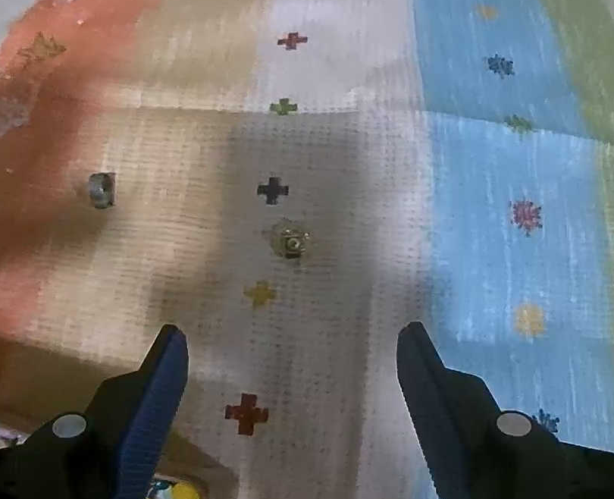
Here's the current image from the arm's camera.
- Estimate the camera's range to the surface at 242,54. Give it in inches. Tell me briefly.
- The distance between the lens and the surface at 242,54 is 11.1 inches.
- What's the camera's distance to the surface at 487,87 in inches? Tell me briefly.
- The z-distance from the camera to the surface at 487,87 is 10.8 inches.
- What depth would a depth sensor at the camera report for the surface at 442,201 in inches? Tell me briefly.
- The surface at 442,201 is at a depth of 9.5 inches.
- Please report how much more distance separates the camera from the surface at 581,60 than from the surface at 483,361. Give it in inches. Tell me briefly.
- With the surface at 483,361 set to zero depth, the surface at 581,60 sits at 3.2 inches.
